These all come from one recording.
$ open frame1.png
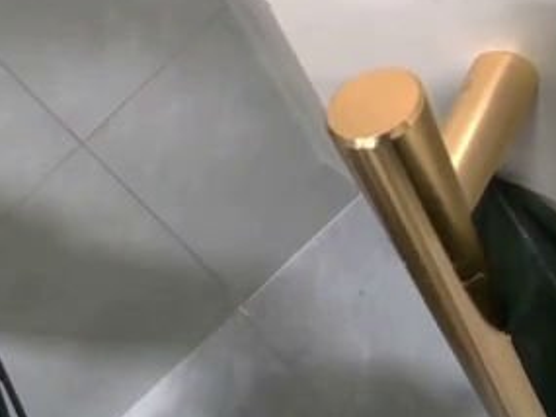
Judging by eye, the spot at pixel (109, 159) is 89.3 cm from the camera.
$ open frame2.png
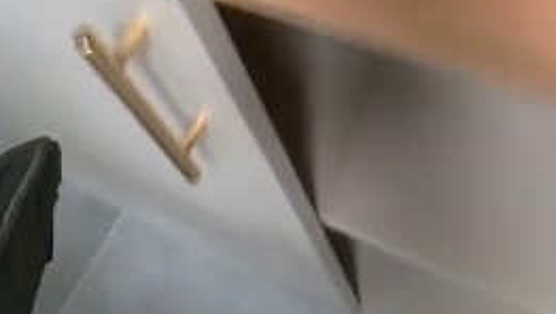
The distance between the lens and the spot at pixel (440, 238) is 54.0 cm.
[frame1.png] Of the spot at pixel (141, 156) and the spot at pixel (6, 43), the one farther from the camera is the spot at pixel (141, 156).
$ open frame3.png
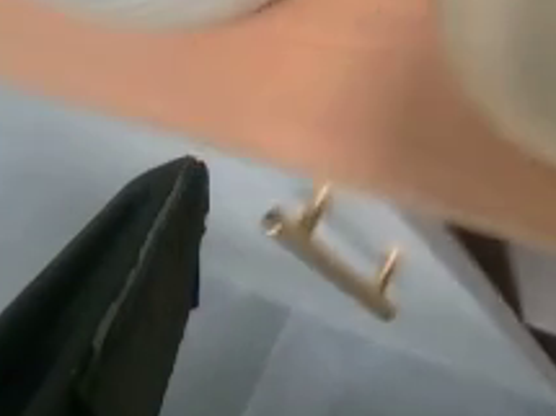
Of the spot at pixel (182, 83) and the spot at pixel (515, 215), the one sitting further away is the spot at pixel (182, 83).
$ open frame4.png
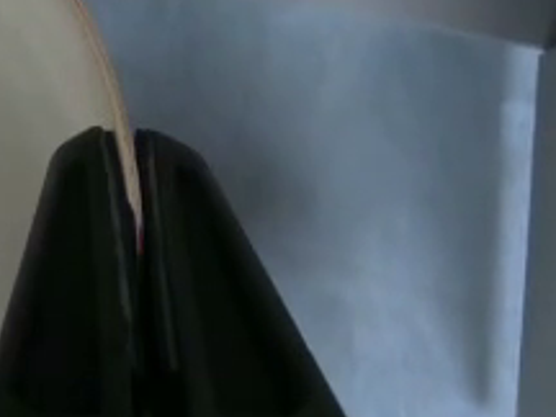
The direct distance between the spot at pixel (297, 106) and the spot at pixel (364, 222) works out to 13.9 cm.
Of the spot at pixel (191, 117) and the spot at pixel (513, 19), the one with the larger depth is the spot at pixel (191, 117).
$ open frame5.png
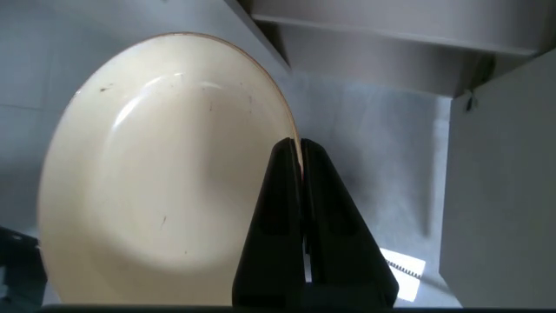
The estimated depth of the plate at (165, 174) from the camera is 17.1 cm.
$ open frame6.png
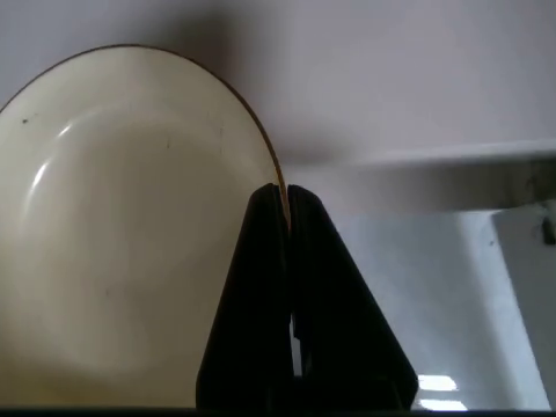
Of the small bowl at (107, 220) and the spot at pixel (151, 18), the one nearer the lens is the small bowl at (107, 220).
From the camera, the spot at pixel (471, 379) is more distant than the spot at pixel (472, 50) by 33.3 cm.
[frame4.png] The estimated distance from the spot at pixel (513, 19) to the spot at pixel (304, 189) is 26.2 cm.
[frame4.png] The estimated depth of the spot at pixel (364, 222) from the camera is 93.2 cm.
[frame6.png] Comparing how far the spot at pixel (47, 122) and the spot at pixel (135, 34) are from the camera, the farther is the spot at pixel (135, 34).
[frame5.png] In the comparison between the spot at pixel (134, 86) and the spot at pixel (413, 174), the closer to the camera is the spot at pixel (134, 86).
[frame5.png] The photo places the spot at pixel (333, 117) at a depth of 79.1 cm.
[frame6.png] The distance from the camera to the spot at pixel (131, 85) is 15.9 cm.
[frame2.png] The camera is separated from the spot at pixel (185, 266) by 100.5 cm.
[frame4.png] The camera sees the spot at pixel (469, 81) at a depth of 91.2 cm.
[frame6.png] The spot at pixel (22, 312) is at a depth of 16.0 cm.
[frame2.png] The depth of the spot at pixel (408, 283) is 79.2 cm.
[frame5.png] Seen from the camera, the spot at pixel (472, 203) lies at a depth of 48.6 cm.
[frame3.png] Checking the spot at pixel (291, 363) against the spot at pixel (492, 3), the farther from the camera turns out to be the spot at pixel (291, 363).
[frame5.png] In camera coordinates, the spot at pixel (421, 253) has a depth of 76.2 cm.
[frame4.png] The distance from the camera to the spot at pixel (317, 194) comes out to 93.1 cm.
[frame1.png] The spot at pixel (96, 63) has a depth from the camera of 81.1 cm.
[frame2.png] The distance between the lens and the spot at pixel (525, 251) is 51.8 cm.
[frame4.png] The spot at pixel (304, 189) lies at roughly 93.0 cm from the camera.
